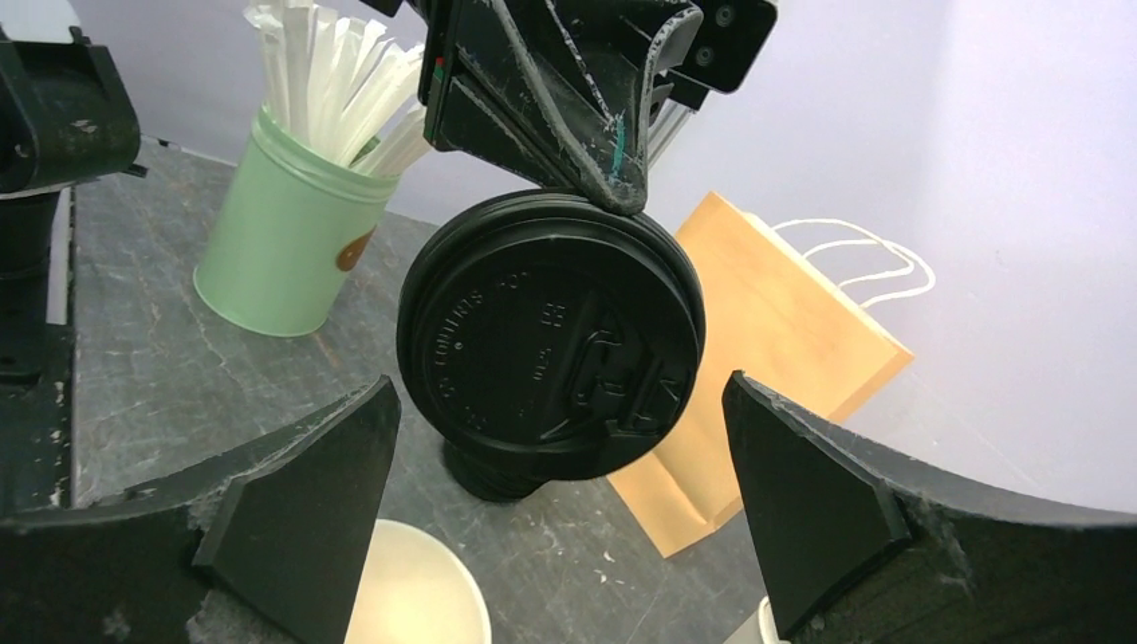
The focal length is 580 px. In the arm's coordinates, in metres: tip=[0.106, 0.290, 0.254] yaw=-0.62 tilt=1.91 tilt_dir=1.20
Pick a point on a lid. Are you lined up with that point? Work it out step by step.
Lid: pixel (551, 329)
Going straight down, the gripper lands: below the picture
Error right in the picture ~ -0.008 m
Error up in the picture ~ 0.010 m
Picture right, in the arm's axes = (cos(yaw), sin(yaw)) = (cos(-0.62), sin(-0.62)) = (0.814, -0.581)
Picture up, in the arm's axes = (-sin(yaw), cos(yaw)) = (0.581, 0.814)
Move = error right * picture right + error up * picture up = -0.008 * (0.814, -0.581) + 0.010 * (0.581, 0.814) = (-0.001, 0.013) m
New position = tip + move = (0.106, 0.290) + (-0.001, 0.013) = (0.105, 0.303) m
Distance to move = sqrt((-0.001)**2 + 0.013**2) = 0.013 m
Lined up (within 0.02 m)? 0.013 < 0.02, so yes
